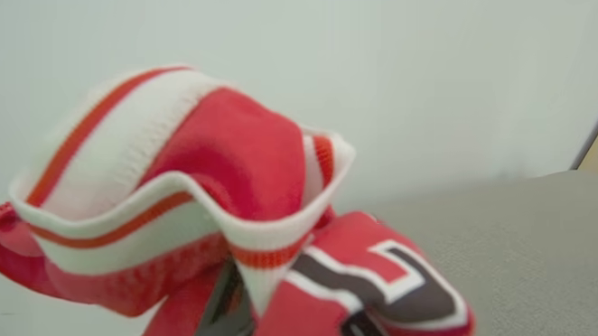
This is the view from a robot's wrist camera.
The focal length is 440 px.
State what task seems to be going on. The gripper seems to be picking up or handling a piece of clothing.
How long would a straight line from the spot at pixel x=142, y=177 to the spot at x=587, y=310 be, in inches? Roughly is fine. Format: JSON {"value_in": 25}
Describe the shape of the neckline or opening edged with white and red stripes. It is a loose, wavy opening that dips to a point at the front.
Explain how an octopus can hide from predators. An octopus can change the colour and texture of its skin to blend in with its surroundings.
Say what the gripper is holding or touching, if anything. A red and white garment
